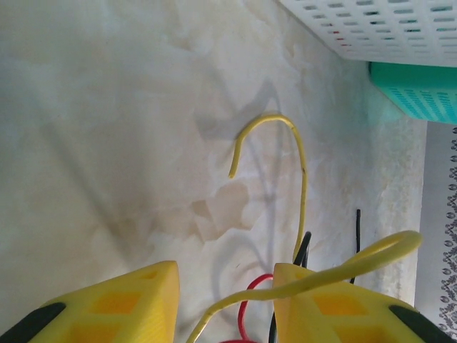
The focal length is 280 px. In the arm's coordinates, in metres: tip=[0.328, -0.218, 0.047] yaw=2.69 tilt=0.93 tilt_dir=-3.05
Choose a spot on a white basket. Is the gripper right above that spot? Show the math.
White basket: pixel (395, 31)
Spot straight below the gripper: (167, 255)
Gap right in the image ≈ 0.100 m
Gap up in the image ≈ 0.108 m
Image right, in the arm's axes = (cos(yaw), sin(yaw)) = (cos(2.69), sin(2.69)) = (-0.900, 0.436)
Image up, in the arm's axes = (-sin(yaw), cos(yaw)) = (-0.436, -0.900)
Move = gap right × image right + gap up × image up = 0.100 × (-0.900, 0.436) + 0.108 × (-0.436, -0.900) = (-0.137, -0.054) m
Goal = tip + move = (0.328, -0.218) + (-0.137, -0.054) = (0.191, -0.272) m
Distance to move = √((-0.137)² + (-0.054)²) = 0.147 m
Lined up (within 0.02 m)? 0.147 ≥ 0.02, so no
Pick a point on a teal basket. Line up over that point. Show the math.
Teal basket: pixel (423, 91)
Spot straight below the gripper: (167, 255)
Gap right in the image ≈ 0.244 m
Gap up in the image ≈ 0.107 m
Image right, in the arm's axes = (cos(yaw), sin(yaw)) = (cos(2.69), sin(2.69)) = (-0.900, 0.436)
Image up, in the arm's axes = (-sin(yaw), cos(yaw)) = (-0.436, -0.900)
Move = gap right × image right + gap up × image up = 0.244 × (-0.900, 0.436) + 0.107 × (-0.436, -0.900) = (-0.266, 0.010) m
Goal = tip + move = (0.328, -0.218) + (-0.266, 0.010) = (0.062, -0.208) m
Distance to move = √((-0.266)² + 0.010²) = 0.266 m
Lined up already (within 0.02 m)? 0.266 ≥ 0.02, so no
